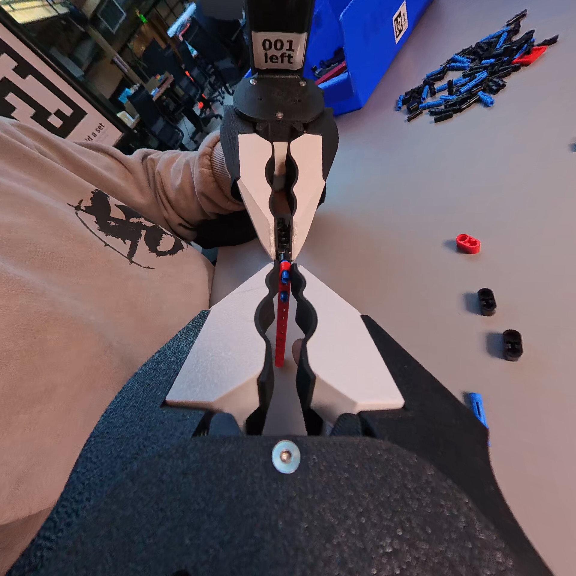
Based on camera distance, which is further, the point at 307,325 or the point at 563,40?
the point at 563,40

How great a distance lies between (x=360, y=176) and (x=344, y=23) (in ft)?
0.56

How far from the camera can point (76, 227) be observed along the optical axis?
0.26 m

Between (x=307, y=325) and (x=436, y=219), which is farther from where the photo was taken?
(x=436, y=219)

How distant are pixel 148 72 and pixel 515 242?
641.8 cm

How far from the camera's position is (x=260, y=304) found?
9.9cm

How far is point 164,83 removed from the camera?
10.558 feet

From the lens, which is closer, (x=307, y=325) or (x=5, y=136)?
(x=307, y=325)

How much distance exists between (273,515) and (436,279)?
0.18 meters

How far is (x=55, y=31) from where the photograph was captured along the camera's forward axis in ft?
14.68

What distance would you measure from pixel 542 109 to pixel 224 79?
11.542 ft

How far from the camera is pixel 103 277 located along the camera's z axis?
251 millimetres

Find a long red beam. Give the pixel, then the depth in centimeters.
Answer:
[281, 330], 15.4 centimeters

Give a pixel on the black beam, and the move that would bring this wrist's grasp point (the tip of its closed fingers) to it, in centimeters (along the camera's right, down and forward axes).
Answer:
(283, 235), offset (-0.3, -2.2, 1.5)

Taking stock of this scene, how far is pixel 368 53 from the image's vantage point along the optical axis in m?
0.32

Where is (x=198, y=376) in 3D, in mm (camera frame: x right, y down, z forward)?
(-26, 26, 70)

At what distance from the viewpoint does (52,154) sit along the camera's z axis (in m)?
0.30

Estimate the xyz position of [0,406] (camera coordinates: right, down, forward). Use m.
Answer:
(-0.192, 0.079, 0.161)

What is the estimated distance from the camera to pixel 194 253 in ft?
1.13
